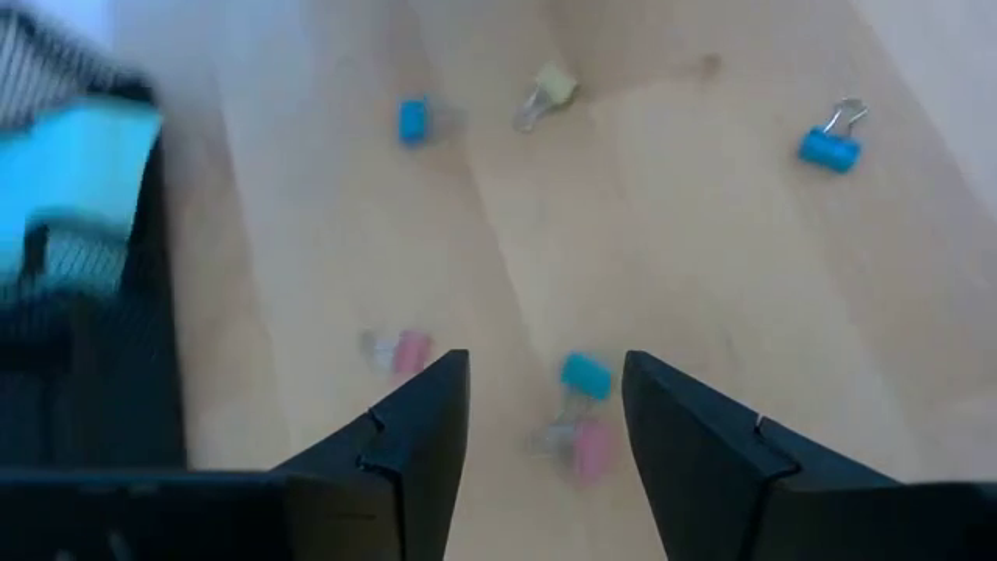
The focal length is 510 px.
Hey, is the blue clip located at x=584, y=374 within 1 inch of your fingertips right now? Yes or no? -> No.
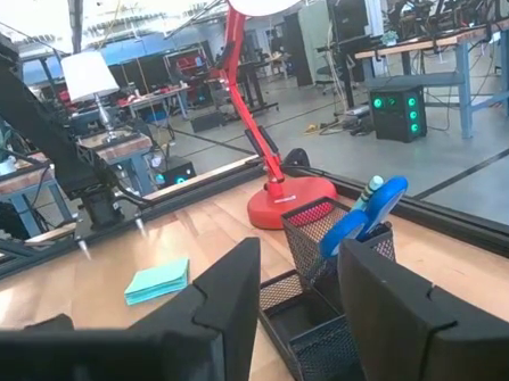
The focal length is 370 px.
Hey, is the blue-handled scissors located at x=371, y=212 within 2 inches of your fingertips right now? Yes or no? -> No.
